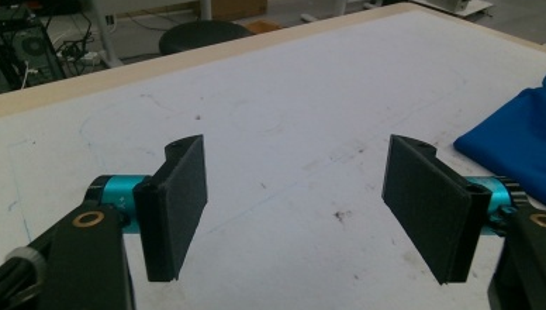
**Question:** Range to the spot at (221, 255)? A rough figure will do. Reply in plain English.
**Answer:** The camera is separated from the spot at (221, 255) by 19 centimeters.

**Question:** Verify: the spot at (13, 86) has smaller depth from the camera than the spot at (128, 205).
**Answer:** no

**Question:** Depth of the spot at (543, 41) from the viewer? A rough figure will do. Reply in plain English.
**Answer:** The estimated depth of the spot at (543, 41) from the camera is 227 centimeters.

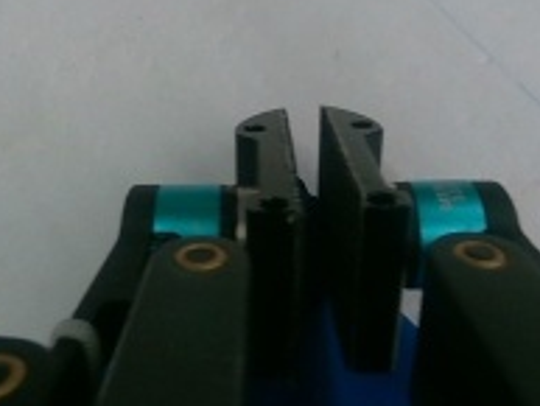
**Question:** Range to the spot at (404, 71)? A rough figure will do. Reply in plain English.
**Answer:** The camera is separated from the spot at (404, 71) by 13 centimeters.

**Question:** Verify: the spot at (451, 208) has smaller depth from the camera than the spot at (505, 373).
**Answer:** no

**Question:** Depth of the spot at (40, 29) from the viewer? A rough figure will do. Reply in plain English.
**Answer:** The estimated depth of the spot at (40, 29) from the camera is 13 centimeters.

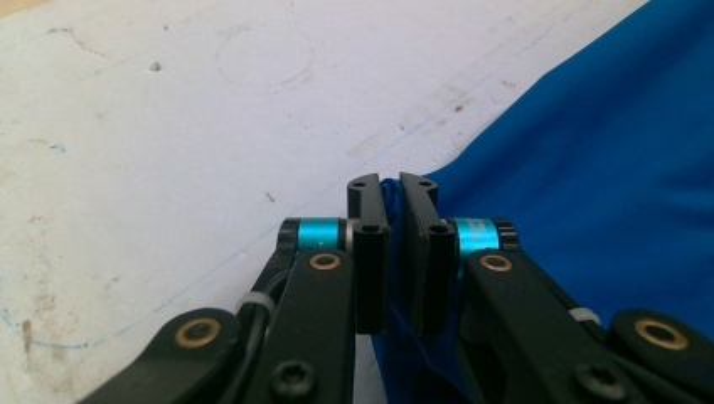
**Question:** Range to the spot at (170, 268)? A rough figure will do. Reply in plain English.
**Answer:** The camera is separated from the spot at (170, 268) by 13 centimeters.

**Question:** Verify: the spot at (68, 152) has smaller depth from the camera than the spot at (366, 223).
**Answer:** no

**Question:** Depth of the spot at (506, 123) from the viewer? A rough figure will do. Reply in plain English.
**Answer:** The estimated depth of the spot at (506, 123) from the camera is 16 centimeters.

